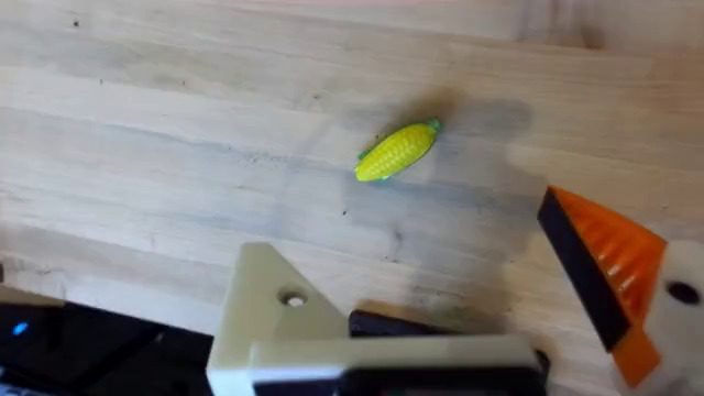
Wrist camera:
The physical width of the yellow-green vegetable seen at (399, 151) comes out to 3.5 centimetres.
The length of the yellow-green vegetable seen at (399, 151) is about 9.3 centimetres.
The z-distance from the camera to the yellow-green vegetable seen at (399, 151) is 36.8 centimetres.
